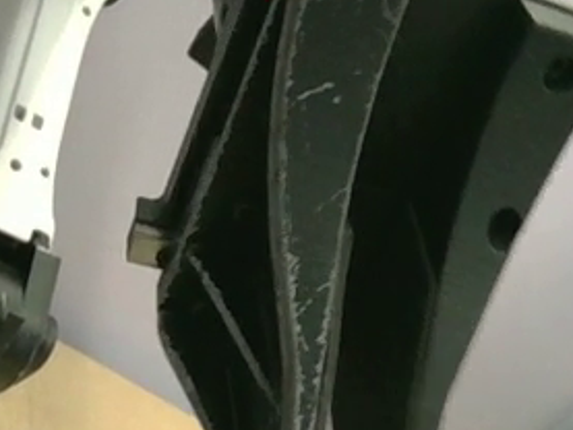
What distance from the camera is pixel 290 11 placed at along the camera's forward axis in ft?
0.572

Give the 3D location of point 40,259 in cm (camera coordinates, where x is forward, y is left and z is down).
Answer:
(42.9, 12.0, 2.2)

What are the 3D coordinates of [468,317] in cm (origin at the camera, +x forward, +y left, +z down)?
(18.4, -3.7, 2.1)

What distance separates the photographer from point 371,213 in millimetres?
195

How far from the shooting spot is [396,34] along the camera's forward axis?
0.176 m

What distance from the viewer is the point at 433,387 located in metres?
0.178

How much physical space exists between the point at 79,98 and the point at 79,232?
0.109 m

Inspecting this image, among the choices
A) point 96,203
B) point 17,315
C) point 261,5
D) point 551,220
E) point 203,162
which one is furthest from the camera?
point 551,220

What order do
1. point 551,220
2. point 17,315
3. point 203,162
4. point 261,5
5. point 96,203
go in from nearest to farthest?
point 261,5 → point 203,162 → point 17,315 → point 96,203 → point 551,220

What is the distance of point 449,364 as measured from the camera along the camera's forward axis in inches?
7.12

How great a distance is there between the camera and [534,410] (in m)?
0.851

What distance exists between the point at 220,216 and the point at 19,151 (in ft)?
0.885

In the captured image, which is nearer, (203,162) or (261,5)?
(261,5)

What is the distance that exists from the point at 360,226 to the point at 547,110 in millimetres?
44

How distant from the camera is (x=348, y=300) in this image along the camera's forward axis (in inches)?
7.63

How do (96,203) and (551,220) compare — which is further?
(551,220)

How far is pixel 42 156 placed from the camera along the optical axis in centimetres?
45.5

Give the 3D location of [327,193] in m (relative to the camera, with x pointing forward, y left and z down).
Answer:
(0.177, -0.008, -0.004)

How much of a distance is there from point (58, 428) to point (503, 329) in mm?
415

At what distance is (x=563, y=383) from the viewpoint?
0.847m

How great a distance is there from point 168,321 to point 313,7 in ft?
0.270

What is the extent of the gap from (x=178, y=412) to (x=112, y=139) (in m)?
0.236
